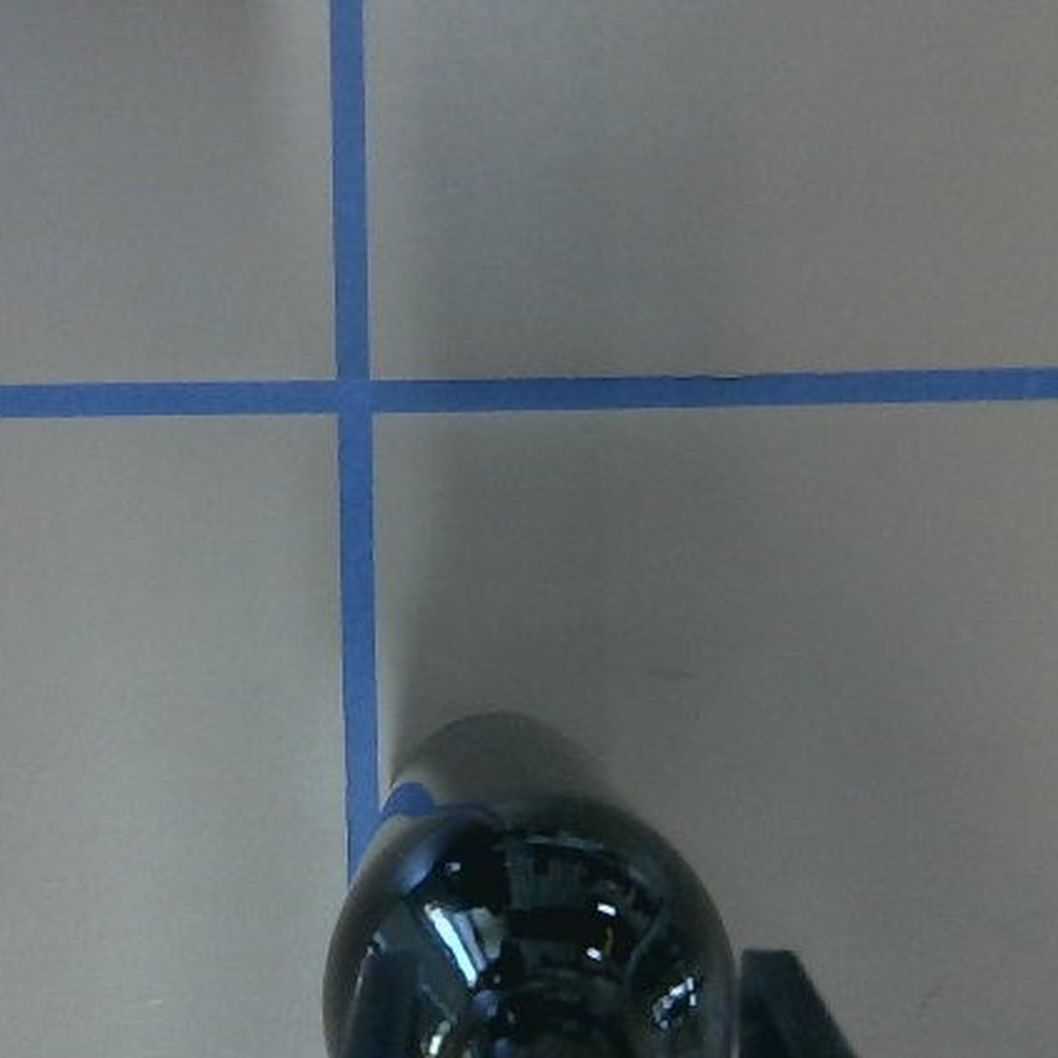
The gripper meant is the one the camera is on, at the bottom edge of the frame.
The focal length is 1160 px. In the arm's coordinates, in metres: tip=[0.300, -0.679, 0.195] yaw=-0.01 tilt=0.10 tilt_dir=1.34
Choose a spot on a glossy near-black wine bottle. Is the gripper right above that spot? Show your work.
Glossy near-black wine bottle: pixel (518, 941)
Spot straight below the gripper: (579, 1019)
Offset right in the image ≈ -0.007 m
Offset up in the image ≈ 0.006 m
Image right, in the arm's axes = (cos(yaw), sin(yaw)) = (cos(-0.01), sin(-0.01)) = (1.000, -0.010)
Image up, in the arm's axes = (-sin(yaw), cos(yaw)) = (0.010, 1.000)
Move = offset right × image right + offset up × image up = -0.007 × (1.000, -0.010) + 0.006 × (0.010, 1.000) = (-0.007, 0.006) m
Target = tip + move = (0.300, -0.679) + (-0.007, 0.006) = (0.293, -0.673) m
Length of the move = √((-0.007)² + 0.006²) = 0.009 m
Lined up (within 0.02 m)? 0.009 < 0.02, so yes
